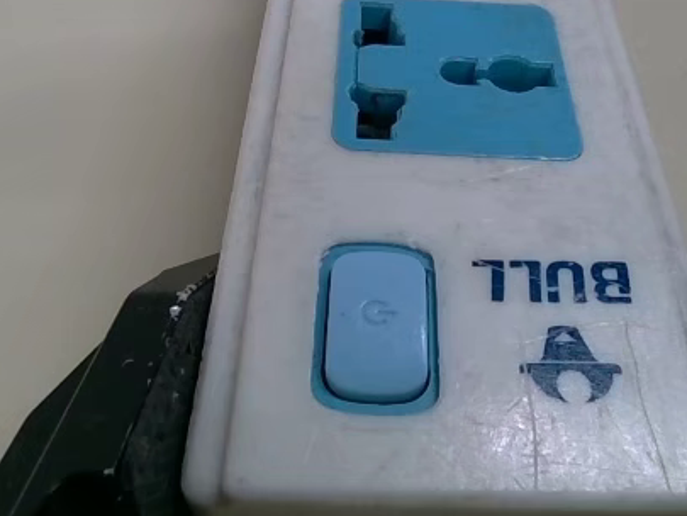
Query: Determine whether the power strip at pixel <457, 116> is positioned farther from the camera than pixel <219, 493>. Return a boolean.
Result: true
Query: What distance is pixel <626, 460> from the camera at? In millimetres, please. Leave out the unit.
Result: 65
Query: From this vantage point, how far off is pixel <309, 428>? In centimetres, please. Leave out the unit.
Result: 6.6
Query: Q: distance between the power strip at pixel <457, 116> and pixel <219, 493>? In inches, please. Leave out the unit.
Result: 2.2
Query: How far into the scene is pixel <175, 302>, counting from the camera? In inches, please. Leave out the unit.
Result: 2.9
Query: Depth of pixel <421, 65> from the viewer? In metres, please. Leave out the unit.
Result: 0.096
